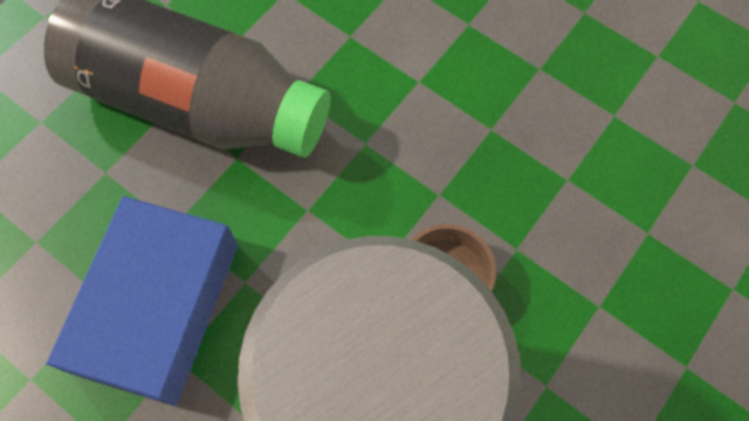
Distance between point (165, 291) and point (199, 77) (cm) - 8.6 centimetres
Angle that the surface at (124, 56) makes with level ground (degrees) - 29 degrees
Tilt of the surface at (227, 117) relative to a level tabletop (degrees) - 57 degrees
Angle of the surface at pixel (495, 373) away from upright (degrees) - 90 degrees
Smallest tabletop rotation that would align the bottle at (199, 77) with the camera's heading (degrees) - 70 degrees
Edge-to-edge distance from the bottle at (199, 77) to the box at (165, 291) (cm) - 3.3 centimetres
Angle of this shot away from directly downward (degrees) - 21 degrees
